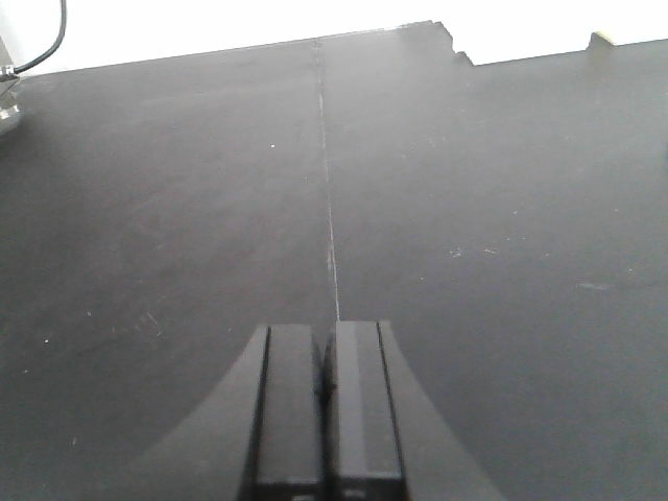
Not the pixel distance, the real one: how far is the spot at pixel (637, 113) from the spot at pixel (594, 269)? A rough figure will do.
~23 cm
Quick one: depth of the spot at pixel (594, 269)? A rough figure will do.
~31 cm
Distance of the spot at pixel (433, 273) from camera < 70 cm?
yes
